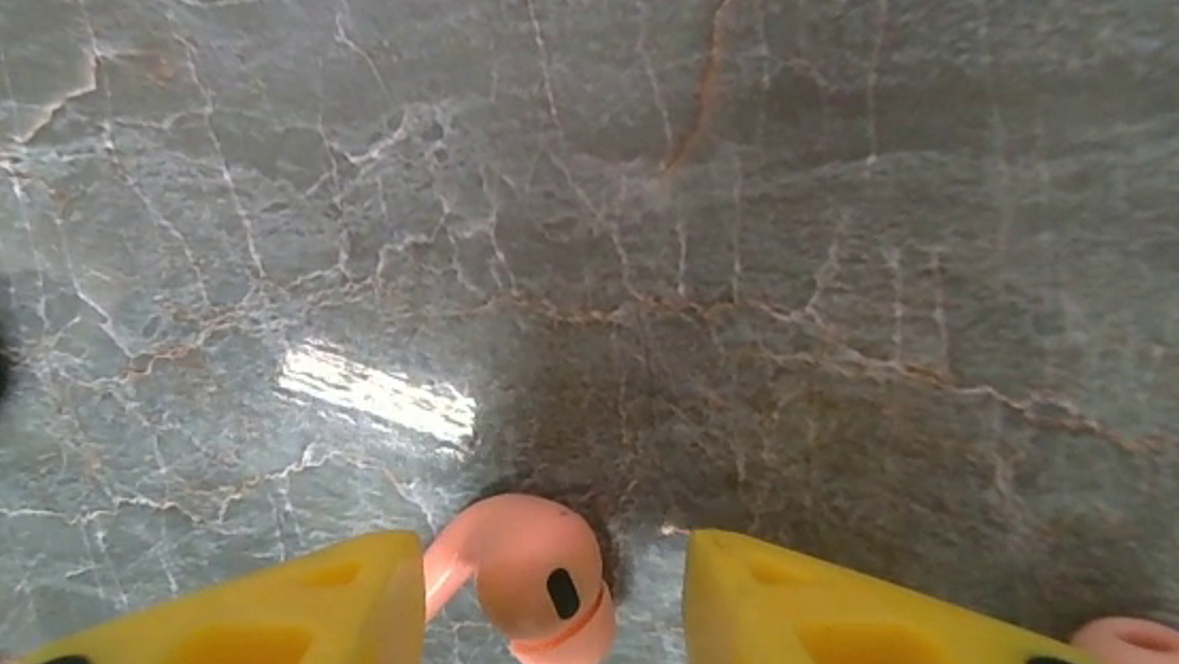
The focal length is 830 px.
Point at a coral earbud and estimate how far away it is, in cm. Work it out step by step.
Position in the image: (533, 586)
Opposite edges: (439, 532), (616, 625)
Apparent size = sqrt((616 - 439)^2 + (625 - 532)^2) = 200 px
Real size ≈ 2.4 cm
Distance from the camera = focal length * real size / apparent size = 830 * 2.4 / 200 = 10.0 cm
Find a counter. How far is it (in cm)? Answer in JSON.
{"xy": [713, 71], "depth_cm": 8.5}
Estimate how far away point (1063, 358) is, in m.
0.081
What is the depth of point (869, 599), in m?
0.073
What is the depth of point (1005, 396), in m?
0.084
